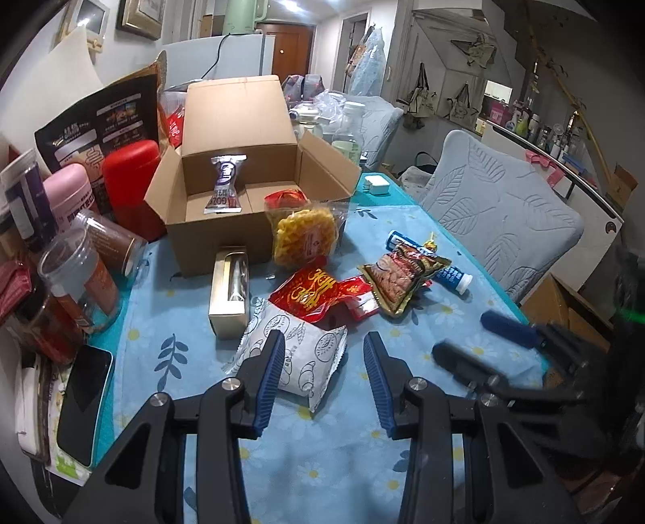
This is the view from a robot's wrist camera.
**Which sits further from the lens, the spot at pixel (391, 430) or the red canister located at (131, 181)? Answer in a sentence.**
My answer is the red canister located at (131, 181).

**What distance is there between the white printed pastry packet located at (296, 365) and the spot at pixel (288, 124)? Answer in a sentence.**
It's about 470 millimeters.

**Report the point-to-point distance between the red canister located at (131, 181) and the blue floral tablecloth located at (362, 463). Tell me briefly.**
434 millimeters

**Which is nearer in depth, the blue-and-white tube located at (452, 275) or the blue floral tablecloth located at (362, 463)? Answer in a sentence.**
Pretty sure it's the blue floral tablecloth.

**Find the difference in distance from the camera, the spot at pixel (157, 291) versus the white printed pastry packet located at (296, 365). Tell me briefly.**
74 millimeters farther.

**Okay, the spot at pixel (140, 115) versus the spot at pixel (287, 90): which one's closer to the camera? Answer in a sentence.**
The nearer one is the spot at pixel (140, 115).

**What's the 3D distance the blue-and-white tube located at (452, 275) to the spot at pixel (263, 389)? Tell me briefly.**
Around 324 millimeters.

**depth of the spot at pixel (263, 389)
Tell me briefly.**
Roughly 79 millimeters from the viewpoint.

